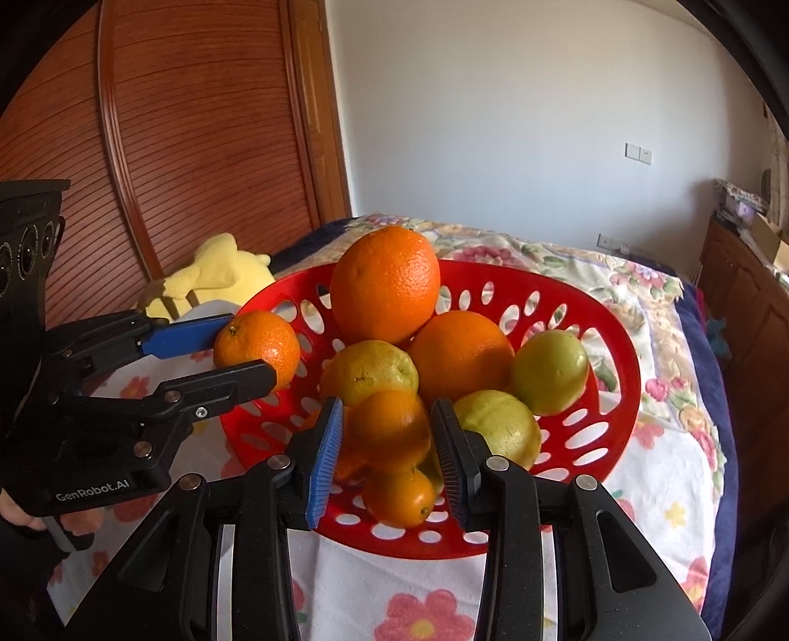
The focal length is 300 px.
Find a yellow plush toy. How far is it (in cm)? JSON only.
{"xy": [223, 272], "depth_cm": 58.4}
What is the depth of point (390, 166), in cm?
185.6
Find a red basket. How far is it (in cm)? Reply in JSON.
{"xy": [259, 430], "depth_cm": 14.7}
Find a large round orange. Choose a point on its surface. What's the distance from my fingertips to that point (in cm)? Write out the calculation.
Where the fingertips would meet: pixel (388, 410), depth ~ 12.9 cm
Large round orange: pixel (384, 286), depth ~ 18.8 cm
Forward = object depth - fingertip depth = 18.8 - 12.9 = 5.9 cm
Right of the fingertips ~ -0.2 cm
Down from the fingertips ~ -6.2 cm
Total distance = sqrt(forward**2 + right**2 + down**2) = sqrt(5.9**2 + (-0.2)**2 + (-6.2)**2) = 8.6 cm
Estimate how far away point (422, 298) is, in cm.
19.7
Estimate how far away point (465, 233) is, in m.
1.126
